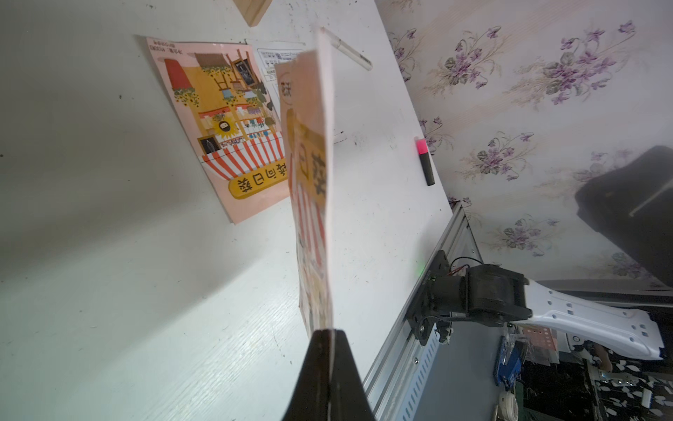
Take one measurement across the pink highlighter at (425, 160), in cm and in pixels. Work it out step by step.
Physical span ≈ 10.6 cm
Edge pixels: (420, 139), (432, 184)
Span in pixels = √((432 − 420)² + (184 − 139)²) = 47 px
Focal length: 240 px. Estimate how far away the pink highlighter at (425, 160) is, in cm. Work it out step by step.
Distance from the camera = focal length × physical span ÷ span in pixels = 240 × 10.6 ÷ 47 = 54.1 cm
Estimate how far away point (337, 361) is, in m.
0.074
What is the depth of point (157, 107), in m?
0.213
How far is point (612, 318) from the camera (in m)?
0.359
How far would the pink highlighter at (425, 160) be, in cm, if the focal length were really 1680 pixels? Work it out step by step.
Distance from the camera = focal length × physical span ÷ span in pixels = 1680 × 10.6 ÷ 47 = 378.9 cm
